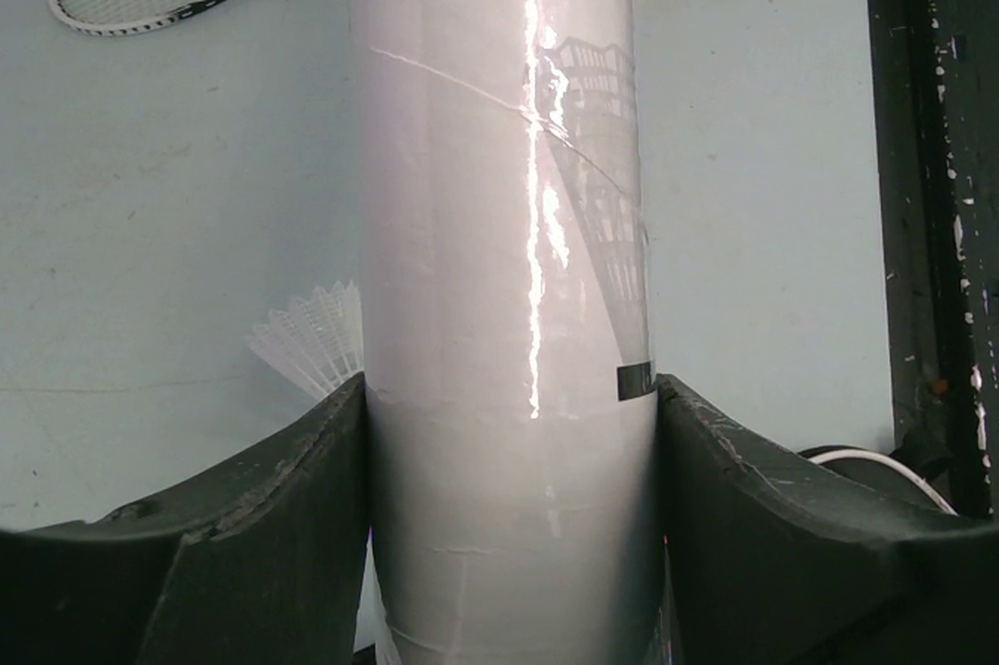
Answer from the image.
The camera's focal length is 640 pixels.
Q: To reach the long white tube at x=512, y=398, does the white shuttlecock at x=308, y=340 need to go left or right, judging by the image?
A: right
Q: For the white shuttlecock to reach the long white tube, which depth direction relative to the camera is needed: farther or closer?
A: closer
